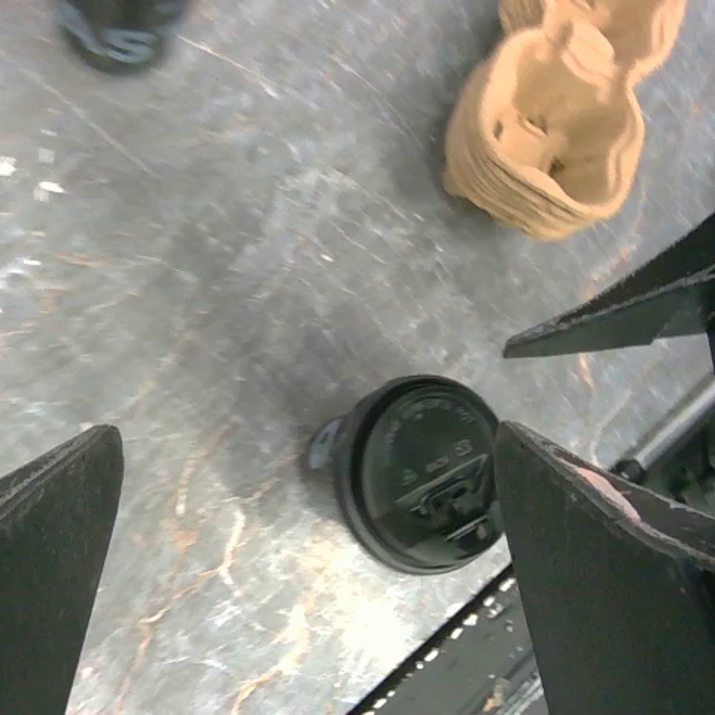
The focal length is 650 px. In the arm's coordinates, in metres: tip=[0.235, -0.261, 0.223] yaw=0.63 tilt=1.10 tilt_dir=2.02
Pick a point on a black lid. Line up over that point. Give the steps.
Black lid: pixel (416, 487)
Going straight down, the gripper lands at: (176, 464)
Offset right in the picture ≈ 0.089 m
Offset up in the picture ≈ -0.012 m
Picture right, in the arm's axes = (cos(yaw), sin(yaw)) = (cos(0.63), sin(0.63)) = (0.808, 0.589)
Picture up, in the arm's axes = (-sin(yaw), cos(yaw)) = (-0.589, 0.808)
Move = offset right · picture right + offset up · picture up = 0.089 · (0.808, 0.589) + (-0.012) · (-0.589, 0.808) = (0.079, 0.043) m
New position = tip + move = (0.235, -0.261) + (0.079, 0.043) = (0.314, -0.218) m
Length of the move = √(0.079² + 0.043²) = 0.090 m
Lined up to begin with (within 0.02 m)? 0.090 ≥ 0.02, so no
